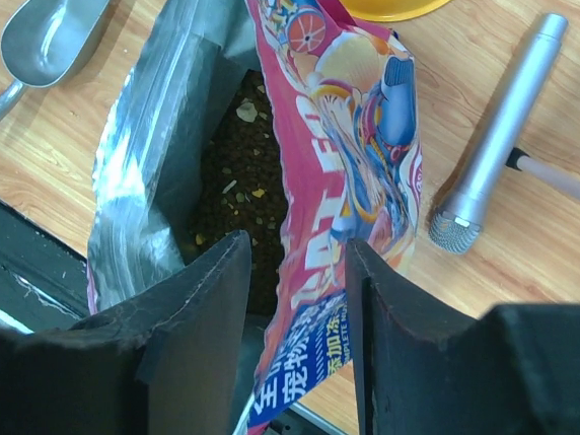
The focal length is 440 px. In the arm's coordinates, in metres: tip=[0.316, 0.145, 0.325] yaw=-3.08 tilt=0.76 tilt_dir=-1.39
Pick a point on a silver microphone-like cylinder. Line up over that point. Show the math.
Silver microphone-like cylinder: at (458, 214)
Where the gripper would land: (302, 231)
Error right in the image ≈ 0.108 m
Error up in the image ≈ -0.037 m (measured parallel to the ground, though from here the point appears above the landing spot)
Image right, in the arm's axes = (cos(yaw), sin(yaw)) = (cos(-3.08), sin(-3.08)) = (-0.998, -0.062)
Image up, in the arm's axes = (-sin(yaw), cos(yaw)) = (0.062, -0.998)
Move = error right × image right + error up × image up = 0.108 × (-0.998, -0.062) + (-0.037) × (0.062, -0.998) = (-0.110, 0.030) m
New position = tip + move = (0.316, 0.145) + (-0.110, 0.030) = (0.206, 0.175) m
Length of the move = √((-0.110)² + 0.030²) = 0.114 m
Lined up before moving (within 0.02 m)? 0.114 ≥ 0.02, so no
